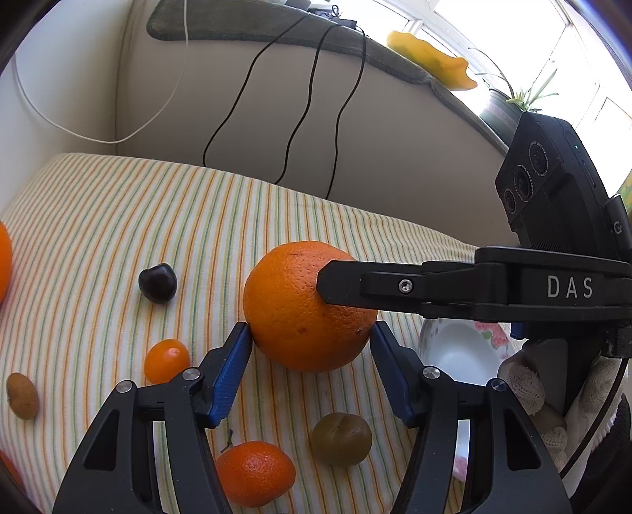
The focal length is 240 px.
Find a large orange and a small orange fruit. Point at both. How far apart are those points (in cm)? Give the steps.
Large orange: at (301, 332), depth ≈ 10.3 cm
Small orange fruit: at (168, 358), depth ≈ 9.9 cm
Difference across the image ≈ 6.9 cm
Depth difference = 10.3 - 9.9 = 0.4 cm
Distance = √(difference across the image² + depth difference²) = √(6.9² + 0.4²) = 6.9 cm
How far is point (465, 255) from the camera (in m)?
0.32
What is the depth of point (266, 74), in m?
0.25
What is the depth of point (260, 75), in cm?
24.8
